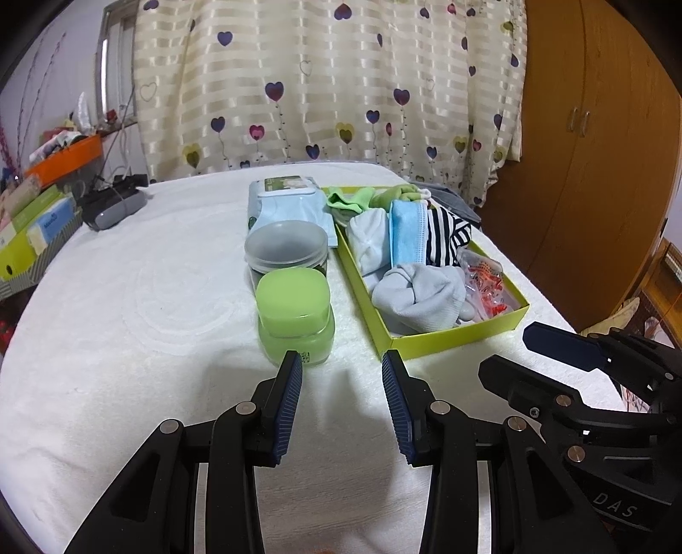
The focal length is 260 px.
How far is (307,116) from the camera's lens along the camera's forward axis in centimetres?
62.8

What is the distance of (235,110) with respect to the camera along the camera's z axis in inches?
22.31

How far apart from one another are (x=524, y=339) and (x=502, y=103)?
101.0 cm

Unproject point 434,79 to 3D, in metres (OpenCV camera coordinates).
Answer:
(0.326, -0.726, 0.650)

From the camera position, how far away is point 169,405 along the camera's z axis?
15.1 cm

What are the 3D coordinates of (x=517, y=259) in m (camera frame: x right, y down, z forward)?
(0.744, -0.125, 0.917)

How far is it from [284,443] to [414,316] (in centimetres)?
12.3

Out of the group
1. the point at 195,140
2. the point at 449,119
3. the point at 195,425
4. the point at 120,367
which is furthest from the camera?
the point at 449,119

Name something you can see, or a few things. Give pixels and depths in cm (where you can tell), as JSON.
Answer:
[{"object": "lime-green box", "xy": [447, 338], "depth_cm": 18.8}, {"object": "clear-lidded dark jar", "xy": [285, 247]}, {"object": "striped cloth", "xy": [447, 235], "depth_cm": 24.3}, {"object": "green lidded jar", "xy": [296, 318], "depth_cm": 15.2}, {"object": "grey case", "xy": [114, 210]}, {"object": "blue face-mask pack", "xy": [407, 232], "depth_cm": 22.4}]

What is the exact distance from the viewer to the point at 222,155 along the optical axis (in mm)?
627

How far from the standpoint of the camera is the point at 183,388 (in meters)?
0.16

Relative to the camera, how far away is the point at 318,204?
268mm

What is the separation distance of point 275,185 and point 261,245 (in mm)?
111

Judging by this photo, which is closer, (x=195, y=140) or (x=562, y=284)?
(x=195, y=140)

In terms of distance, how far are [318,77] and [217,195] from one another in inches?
19.16

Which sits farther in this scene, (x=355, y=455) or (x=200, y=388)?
(x=200, y=388)

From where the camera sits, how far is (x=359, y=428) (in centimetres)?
15.5

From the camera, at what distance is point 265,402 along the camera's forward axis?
0.08 metres
